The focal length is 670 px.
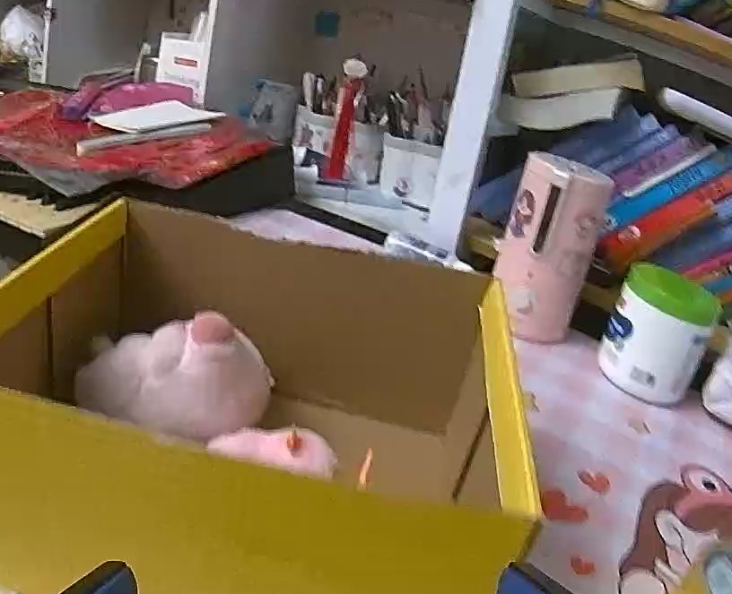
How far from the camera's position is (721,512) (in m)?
0.44

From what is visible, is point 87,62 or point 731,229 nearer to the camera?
point 731,229

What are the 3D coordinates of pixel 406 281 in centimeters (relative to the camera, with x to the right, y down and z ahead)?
(2.4, -0.9, 40.4)

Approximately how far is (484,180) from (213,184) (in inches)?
11.56

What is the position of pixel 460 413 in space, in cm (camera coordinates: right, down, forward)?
(5.7, 6.9, 39.8)

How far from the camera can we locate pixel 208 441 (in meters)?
0.34

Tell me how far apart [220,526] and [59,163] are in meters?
0.58

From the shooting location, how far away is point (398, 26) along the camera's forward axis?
3.288 feet

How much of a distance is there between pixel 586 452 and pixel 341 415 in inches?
7.33

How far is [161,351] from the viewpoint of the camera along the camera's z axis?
34.3cm

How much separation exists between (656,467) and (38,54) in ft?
4.08

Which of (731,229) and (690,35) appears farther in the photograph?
(731,229)

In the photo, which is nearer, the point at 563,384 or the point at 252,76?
the point at 563,384

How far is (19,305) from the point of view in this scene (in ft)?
0.95

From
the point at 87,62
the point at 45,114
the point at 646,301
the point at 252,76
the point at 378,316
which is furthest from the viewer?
the point at 87,62

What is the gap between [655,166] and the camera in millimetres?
675

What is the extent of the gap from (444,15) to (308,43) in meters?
0.23

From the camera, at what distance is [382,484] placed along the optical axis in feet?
1.27

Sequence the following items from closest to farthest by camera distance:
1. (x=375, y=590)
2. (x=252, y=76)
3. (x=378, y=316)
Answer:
1. (x=375, y=590)
2. (x=378, y=316)
3. (x=252, y=76)

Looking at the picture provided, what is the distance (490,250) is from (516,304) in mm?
124

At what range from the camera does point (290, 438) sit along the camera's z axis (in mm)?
318

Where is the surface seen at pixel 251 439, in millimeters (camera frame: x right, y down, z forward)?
(-57, 71, 327)

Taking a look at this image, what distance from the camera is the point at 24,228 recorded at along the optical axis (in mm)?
612
